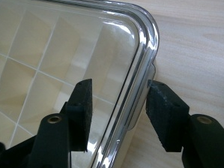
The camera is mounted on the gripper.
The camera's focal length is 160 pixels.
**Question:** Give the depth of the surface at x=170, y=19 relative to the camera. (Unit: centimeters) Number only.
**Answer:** 17.6

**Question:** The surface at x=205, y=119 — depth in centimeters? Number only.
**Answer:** 7.4

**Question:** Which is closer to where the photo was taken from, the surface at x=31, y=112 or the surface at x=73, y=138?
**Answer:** surface at x=73, y=138

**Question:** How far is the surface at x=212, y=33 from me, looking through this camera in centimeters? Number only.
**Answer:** 15.9

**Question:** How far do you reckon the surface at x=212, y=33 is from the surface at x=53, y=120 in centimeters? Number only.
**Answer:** 16.4

